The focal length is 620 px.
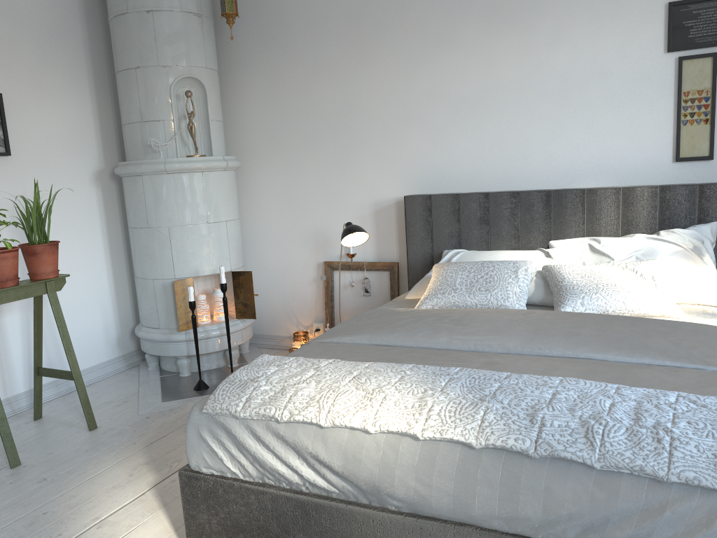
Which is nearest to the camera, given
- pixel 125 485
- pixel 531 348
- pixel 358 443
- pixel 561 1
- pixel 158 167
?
pixel 358 443

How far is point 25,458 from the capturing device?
2.86 m

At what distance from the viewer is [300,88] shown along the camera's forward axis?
398 centimetres

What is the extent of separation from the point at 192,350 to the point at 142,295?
1.55ft

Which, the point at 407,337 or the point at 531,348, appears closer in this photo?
the point at 531,348

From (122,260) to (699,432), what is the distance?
12.0 ft

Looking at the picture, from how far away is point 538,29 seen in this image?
10.8ft

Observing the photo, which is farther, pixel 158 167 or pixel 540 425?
pixel 158 167

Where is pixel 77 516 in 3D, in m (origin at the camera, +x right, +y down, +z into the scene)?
(-1.05, 0.88, 2.32)

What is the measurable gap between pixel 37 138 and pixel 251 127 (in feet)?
4.28

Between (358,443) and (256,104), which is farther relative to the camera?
(256,104)

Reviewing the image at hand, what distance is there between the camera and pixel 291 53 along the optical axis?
13.0 ft

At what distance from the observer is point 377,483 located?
160 cm

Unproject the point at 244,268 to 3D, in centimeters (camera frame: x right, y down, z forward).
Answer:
(-76, -8, 412)

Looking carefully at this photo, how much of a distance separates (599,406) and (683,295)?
1.51 metres

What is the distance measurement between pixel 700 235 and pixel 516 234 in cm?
88

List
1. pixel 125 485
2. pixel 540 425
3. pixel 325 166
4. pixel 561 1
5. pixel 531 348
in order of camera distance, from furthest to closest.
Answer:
1. pixel 325 166
2. pixel 561 1
3. pixel 125 485
4. pixel 531 348
5. pixel 540 425

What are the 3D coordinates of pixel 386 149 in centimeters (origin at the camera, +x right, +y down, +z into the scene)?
(17, -80, 380)

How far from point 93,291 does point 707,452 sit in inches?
141

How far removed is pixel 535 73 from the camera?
131 inches

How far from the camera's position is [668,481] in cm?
132

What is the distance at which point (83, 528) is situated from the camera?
7.34 feet

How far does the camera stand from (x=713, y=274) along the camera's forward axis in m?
2.78
